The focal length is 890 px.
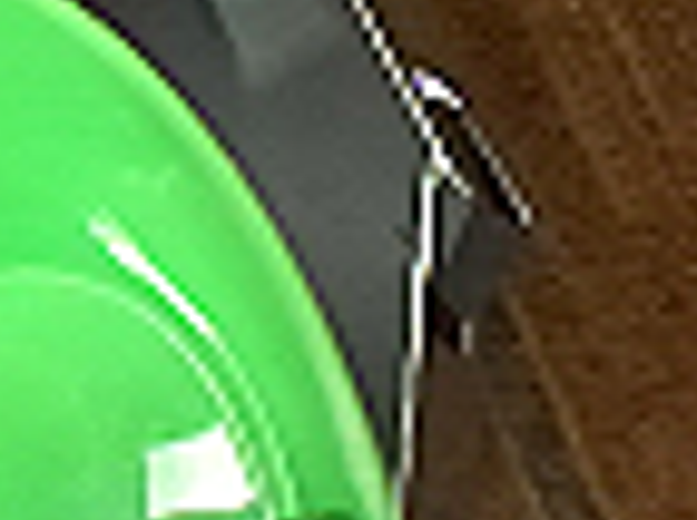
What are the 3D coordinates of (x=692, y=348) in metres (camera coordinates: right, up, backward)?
(0.276, -0.070, -0.811)

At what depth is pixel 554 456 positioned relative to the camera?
0.849 m

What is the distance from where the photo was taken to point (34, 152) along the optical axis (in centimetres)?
17.3

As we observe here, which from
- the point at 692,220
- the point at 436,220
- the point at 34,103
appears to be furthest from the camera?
the point at 692,220

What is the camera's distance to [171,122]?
142mm

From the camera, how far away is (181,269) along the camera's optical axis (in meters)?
0.173

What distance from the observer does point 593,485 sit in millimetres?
845

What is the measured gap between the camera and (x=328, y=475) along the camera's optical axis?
13.8cm

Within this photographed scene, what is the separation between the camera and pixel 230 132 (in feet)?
1.911

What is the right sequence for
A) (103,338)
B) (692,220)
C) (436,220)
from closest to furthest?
(103,338), (436,220), (692,220)

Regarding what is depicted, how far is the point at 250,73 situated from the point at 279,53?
23 mm

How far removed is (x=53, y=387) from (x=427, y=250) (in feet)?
1.293

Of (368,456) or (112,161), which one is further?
(112,161)

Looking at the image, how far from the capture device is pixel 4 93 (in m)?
0.165

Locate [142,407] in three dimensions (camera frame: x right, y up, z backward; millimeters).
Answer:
(-42, -30, -182)

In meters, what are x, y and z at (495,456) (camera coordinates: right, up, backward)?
(0.126, -0.175, -0.860)

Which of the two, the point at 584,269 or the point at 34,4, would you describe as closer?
the point at 34,4

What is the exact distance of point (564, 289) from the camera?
826 millimetres

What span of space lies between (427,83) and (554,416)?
0.386 meters

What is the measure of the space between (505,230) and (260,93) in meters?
0.186

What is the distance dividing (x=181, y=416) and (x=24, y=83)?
0.244ft

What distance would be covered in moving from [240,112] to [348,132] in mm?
73
